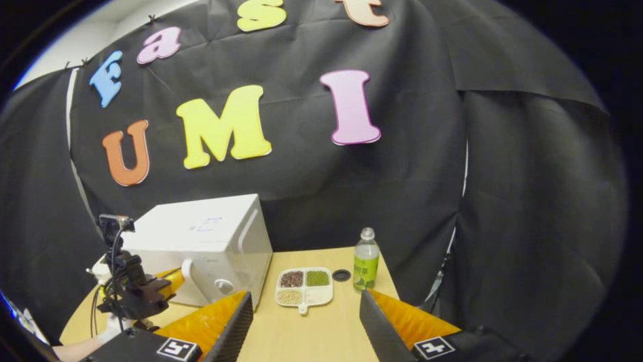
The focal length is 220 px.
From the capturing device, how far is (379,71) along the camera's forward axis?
0.659 meters

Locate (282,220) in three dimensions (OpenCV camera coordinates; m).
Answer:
(-0.147, 0.169, 0.806)

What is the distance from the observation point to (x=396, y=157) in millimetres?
757

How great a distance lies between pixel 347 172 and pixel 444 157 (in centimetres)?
39.9

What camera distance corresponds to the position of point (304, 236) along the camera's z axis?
83.0cm

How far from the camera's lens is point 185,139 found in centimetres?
70.2

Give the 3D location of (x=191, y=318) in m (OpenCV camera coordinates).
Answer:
(-0.071, 0.085, 0.081)

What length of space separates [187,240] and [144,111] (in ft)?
2.239

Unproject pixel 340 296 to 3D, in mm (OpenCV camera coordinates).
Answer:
(59, 347, 506)

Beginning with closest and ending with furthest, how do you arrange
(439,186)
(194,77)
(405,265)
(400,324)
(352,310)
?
(400,324)
(352,310)
(194,77)
(439,186)
(405,265)

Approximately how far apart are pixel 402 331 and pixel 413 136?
30.32 inches

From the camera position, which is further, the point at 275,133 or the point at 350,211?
the point at 350,211

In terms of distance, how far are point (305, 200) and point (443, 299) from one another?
3.325 ft

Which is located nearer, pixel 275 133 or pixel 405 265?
pixel 275 133

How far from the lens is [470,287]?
0.701 meters

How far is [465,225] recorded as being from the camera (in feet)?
2.585

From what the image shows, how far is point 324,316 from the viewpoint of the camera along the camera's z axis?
1.433 feet

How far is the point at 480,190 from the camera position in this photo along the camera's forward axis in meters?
0.687

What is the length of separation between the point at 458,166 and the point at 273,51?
2.818 feet

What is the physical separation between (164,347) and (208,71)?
0.892 meters

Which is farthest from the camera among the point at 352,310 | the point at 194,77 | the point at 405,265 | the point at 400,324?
the point at 405,265

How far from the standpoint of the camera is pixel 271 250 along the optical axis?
70.5 centimetres

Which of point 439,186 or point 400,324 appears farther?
point 439,186
